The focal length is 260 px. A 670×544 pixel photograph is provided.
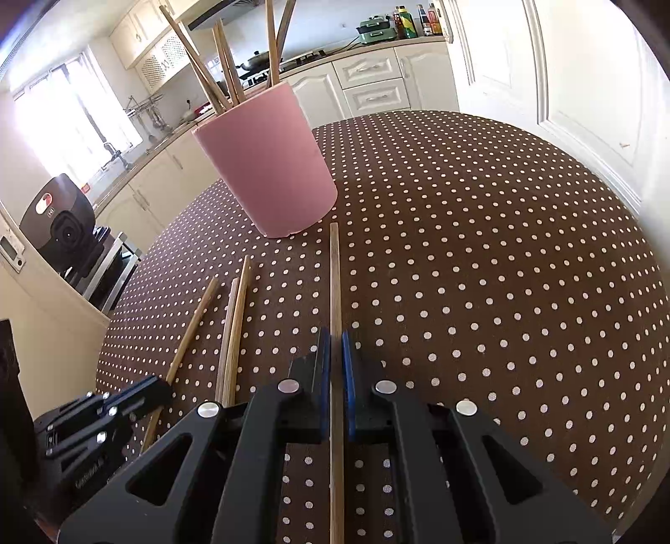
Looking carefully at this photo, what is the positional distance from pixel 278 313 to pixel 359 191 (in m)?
0.122

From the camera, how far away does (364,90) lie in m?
1.326

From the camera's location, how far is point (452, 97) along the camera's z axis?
4.016 feet

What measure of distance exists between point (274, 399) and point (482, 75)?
2.272 ft

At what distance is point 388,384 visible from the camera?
0.252 ft

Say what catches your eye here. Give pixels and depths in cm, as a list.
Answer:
- pink cup (268,175): 16.1 cm

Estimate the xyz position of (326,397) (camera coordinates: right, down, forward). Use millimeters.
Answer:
(-3, 40, 77)

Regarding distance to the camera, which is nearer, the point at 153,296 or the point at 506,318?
the point at 506,318

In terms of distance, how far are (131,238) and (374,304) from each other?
158.8cm

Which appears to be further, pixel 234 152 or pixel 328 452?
pixel 234 152

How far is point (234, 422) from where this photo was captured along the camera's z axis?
2.57 inches

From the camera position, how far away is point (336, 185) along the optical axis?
23.1 cm

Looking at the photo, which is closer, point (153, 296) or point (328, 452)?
point (328, 452)

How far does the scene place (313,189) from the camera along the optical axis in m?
0.188

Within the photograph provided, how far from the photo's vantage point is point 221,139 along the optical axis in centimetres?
13.6

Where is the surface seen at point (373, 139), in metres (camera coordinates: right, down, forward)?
(0.046, -0.158, 0.275)

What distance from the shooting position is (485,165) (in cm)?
18.3

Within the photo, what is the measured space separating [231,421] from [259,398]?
1.3 centimetres
